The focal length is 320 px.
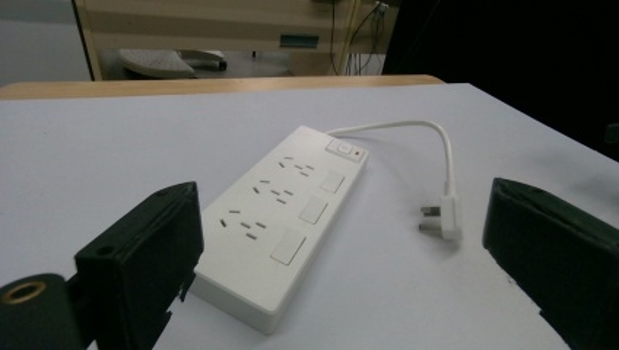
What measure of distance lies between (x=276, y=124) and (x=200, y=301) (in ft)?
0.807

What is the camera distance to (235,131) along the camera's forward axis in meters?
0.372

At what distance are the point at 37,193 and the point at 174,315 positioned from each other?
0.161 meters

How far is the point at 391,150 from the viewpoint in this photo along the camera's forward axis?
1.315 feet

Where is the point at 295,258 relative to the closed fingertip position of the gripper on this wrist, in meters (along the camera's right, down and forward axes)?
(-0.019, 0.049, 0.101)

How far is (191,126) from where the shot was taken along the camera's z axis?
1.193 ft

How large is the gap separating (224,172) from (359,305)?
6.88 inches

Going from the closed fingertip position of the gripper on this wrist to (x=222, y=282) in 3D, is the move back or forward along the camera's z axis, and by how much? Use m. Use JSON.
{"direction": "forward", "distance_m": 0.079}

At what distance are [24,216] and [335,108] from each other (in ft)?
1.207

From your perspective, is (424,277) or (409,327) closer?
(409,327)

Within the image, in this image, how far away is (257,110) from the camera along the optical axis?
1.385ft

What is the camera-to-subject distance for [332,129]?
0.418 meters

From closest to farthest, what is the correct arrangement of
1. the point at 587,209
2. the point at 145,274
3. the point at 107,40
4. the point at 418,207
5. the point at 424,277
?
the point at 145,274 → the point at 424,277 → the point at 418,207 → the point at 587,209 → the point at 107,40

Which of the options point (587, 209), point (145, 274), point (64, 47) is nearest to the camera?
point (145, 274)

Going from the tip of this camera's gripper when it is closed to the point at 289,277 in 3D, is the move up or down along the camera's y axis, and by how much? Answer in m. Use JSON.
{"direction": "down", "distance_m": 0.058}

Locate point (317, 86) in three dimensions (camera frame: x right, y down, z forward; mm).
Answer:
(13, -157, 562)

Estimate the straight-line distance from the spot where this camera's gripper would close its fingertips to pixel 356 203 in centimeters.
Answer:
20.0

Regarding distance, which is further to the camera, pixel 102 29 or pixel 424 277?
pixel 102 29

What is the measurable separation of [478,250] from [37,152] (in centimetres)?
41.1

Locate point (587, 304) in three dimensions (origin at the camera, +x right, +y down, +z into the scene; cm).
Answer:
(5.6, 2.6, 6.4)

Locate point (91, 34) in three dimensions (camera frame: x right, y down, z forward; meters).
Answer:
(-0.820, -0.529, 1.177)

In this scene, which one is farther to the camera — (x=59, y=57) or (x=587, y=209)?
(x=59, y=57)

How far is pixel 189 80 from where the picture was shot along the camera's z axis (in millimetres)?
503

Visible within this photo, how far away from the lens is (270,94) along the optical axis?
18.48 inches

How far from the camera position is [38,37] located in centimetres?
107.7

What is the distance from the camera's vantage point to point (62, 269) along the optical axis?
0.203 meters

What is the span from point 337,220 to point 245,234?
9.3cm
